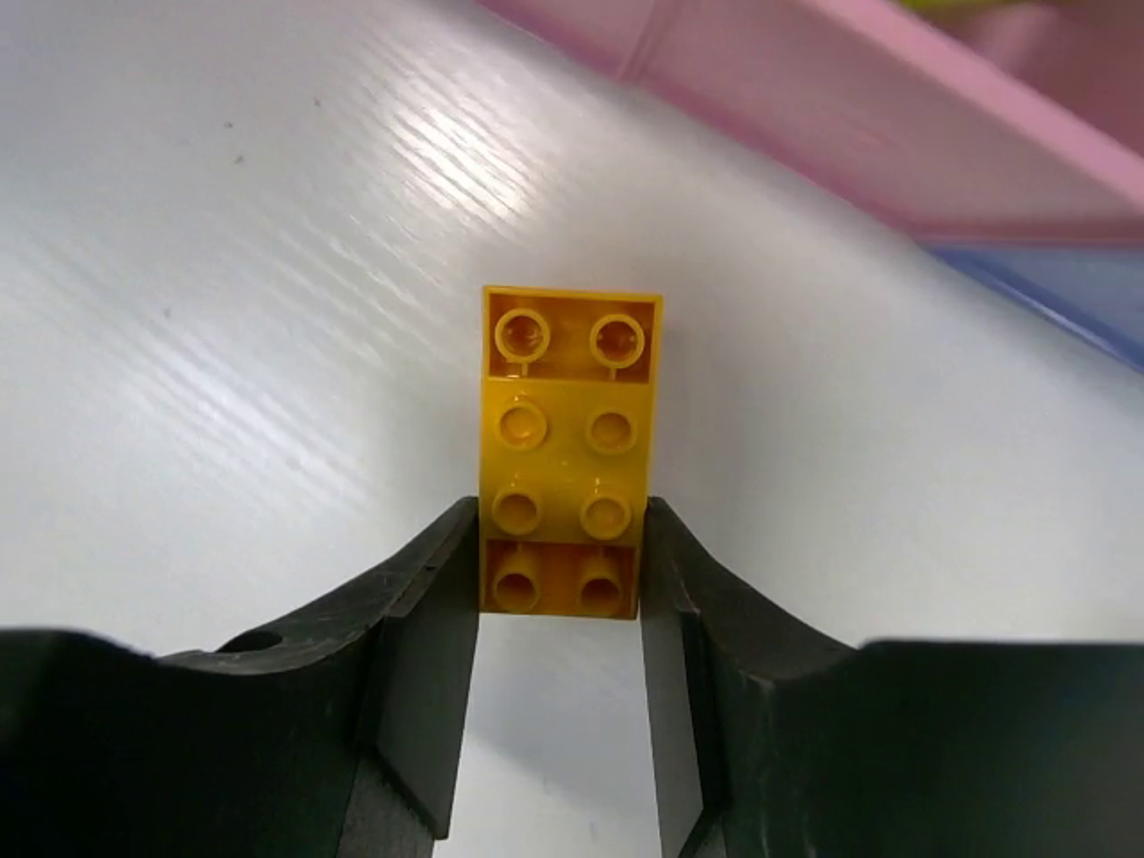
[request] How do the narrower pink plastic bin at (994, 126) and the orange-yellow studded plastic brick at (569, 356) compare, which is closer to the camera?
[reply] The closer one is the narrower pink plastic bin.
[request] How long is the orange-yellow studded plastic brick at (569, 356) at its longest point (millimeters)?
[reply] Approximately 58mm.
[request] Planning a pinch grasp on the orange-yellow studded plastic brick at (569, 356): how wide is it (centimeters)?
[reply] I'd say 3cm.
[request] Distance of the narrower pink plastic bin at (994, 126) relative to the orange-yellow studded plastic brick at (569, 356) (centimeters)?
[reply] That's roughly 7cm.
